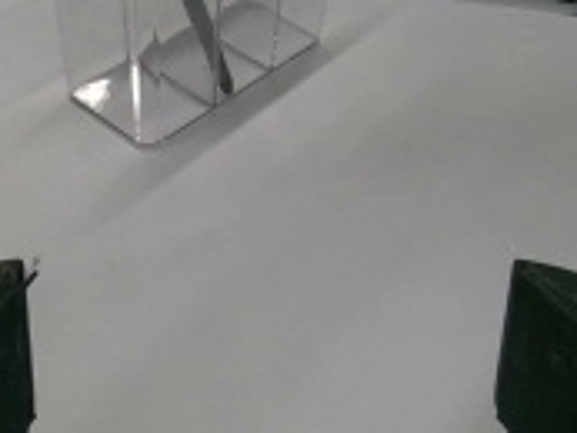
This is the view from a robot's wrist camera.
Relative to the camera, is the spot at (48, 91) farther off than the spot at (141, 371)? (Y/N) Y
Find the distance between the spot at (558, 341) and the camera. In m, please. 0.089 meters
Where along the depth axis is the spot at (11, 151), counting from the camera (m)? 0.312 meters
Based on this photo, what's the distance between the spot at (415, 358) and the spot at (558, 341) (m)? 0.176 meters
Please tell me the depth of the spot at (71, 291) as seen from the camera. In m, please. 0.263 meters
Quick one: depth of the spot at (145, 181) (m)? 0.308 meters
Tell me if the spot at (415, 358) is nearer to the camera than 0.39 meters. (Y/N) Y
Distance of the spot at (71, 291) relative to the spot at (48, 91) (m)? 0.124 meters
